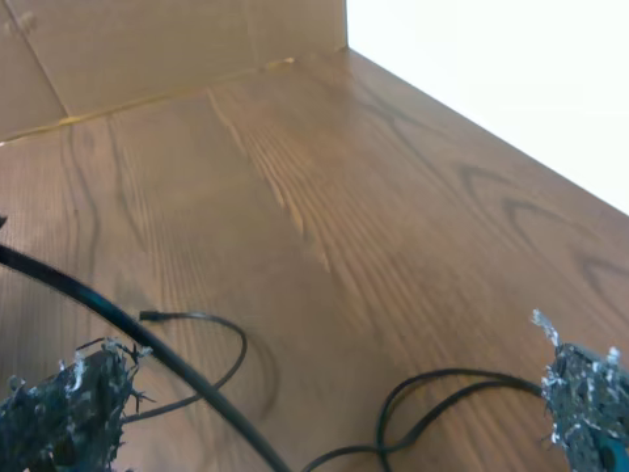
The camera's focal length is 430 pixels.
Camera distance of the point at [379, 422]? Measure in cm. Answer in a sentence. Seen from the camera, the point at [379, 422] lies at a depth of 35.1cm.
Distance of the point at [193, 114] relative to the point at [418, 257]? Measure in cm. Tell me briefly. Straight-line distance, the point at [418, 257] to the point at [193, 114]: 52.9cm.
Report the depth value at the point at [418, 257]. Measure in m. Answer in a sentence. In this image, the depth of the point at [418, 257] is roughly 0.485m.
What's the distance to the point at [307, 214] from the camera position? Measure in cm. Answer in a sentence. Looking through the camera, the point at [307, 214] is about 55.9cm away.
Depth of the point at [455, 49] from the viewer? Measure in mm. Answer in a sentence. Along the camera's viewing axis, the point at [455, 49] is 661mm out.
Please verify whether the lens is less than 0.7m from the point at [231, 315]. yep
